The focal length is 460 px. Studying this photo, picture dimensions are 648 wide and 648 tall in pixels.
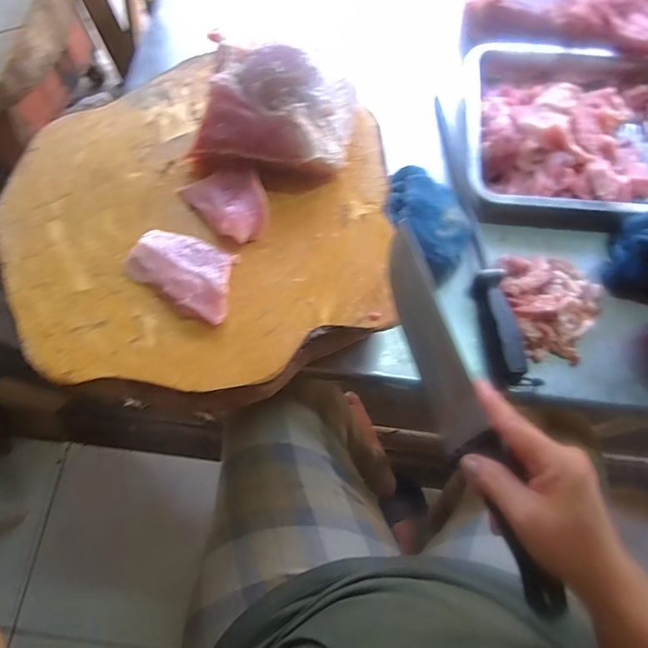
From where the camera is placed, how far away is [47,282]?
1.432 feet

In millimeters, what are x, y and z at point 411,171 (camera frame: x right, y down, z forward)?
(111, -193, 590)

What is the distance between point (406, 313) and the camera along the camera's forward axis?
1.322ft

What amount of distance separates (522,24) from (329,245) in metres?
0.48

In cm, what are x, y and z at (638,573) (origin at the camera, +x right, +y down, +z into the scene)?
(21.0, 16.6, 31.0)

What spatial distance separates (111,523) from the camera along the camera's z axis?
42.24 inches

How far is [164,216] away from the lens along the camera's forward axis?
468mm

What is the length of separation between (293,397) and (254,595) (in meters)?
0.20

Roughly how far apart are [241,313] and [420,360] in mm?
169

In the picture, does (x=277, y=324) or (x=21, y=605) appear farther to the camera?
(x=21, y=605)

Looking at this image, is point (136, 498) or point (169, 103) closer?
point (169, 103)

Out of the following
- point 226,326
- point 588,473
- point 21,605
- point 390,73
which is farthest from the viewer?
point 21,605

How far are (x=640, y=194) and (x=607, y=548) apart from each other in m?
0.48

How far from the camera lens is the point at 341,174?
503mm

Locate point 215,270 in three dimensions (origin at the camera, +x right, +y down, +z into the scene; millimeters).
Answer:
(-103, -51, 438)

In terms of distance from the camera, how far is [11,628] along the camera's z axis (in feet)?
3.19

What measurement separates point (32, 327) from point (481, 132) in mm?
556

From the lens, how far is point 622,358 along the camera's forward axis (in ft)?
1.73

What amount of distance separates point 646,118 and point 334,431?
61.3 cm

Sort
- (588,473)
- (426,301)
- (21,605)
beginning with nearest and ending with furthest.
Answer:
1. (588,473)
2. (426,301)
3. (21,605)

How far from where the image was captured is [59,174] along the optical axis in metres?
0.48

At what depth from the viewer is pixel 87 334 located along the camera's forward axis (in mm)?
425

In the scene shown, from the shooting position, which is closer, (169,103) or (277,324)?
(277,324)
